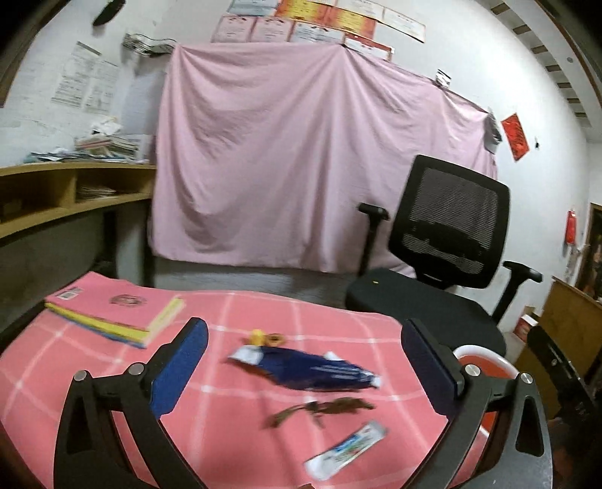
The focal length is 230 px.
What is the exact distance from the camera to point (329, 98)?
34.68 inches

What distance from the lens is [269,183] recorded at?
3.196 feet

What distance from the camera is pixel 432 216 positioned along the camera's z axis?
775 mm

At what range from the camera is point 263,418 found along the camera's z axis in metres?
0.168

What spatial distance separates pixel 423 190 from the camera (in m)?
0.788

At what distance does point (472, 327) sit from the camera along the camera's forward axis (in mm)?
469

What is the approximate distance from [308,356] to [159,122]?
1105mm

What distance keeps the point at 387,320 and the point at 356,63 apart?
45.47 inches

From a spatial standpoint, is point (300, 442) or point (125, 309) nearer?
point (300, 442)

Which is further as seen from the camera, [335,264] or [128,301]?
[335,264]

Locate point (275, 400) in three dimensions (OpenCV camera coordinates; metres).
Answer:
(-0.026, 0.143, 0.193)

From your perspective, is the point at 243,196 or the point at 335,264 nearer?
the point at 243,196

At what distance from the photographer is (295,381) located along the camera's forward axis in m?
0.208

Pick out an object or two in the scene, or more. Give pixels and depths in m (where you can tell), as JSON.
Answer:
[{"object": "pink checked tablecloth", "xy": [233, 421], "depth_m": 0.158}, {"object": "pink sheet", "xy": [301, 151], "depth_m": 0.947}, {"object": "white sachet", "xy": [346, 455]}, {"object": "dark blue wrapper", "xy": [312, 371], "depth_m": 0.207}, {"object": "small yellow scrap", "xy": [259, 336], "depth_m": 0.254}, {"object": "brown dried stem", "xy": [320, 408], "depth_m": 0.191}]

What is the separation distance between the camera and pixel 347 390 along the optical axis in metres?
0.216

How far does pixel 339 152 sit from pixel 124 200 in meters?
0.932

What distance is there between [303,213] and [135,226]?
2.860ft

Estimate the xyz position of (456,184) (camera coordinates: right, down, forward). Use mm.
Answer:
(613, -275, 736)
